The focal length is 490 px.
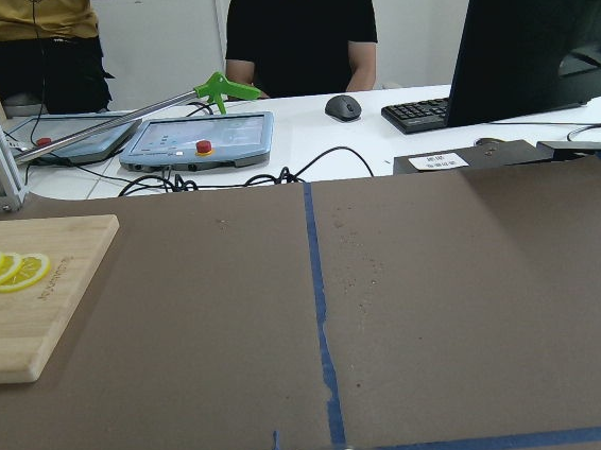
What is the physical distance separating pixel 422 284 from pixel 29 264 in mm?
395

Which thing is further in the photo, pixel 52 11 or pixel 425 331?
pixel 52 11

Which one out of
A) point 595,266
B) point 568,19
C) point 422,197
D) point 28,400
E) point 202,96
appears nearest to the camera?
point 28,400

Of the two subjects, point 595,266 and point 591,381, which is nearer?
point 591,381

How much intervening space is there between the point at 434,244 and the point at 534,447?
238 millimetres

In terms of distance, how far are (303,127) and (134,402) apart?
2.710 feet

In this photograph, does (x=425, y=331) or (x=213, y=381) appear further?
(x=425, y=331)

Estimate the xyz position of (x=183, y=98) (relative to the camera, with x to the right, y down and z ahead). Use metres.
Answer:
(-0.258, -0.279, 1.077)

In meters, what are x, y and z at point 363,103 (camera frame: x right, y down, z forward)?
(0.157, -0.302, 1.221)

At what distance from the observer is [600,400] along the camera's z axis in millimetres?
353

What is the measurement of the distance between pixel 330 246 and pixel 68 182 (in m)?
0.644

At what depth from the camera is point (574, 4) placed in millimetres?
655

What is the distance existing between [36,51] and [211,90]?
773 mm

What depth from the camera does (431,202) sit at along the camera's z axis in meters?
0.603

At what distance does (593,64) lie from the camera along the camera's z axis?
0.732 m

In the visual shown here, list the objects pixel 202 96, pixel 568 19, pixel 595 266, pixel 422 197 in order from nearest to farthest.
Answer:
pixel 595 266 → pixel 422 197 → pixel 568 19 → pixel 202 96

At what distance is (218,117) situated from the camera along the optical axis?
1106 millimetres

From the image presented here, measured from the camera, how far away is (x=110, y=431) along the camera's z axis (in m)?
0.354

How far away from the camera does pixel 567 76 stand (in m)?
0.726

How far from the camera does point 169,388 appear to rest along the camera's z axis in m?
0.384

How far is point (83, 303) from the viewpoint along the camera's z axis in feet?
1.568

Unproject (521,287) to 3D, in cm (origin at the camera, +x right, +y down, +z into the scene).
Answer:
(20.8, 5.8, 46.2)

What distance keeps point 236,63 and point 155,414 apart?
1.392 m
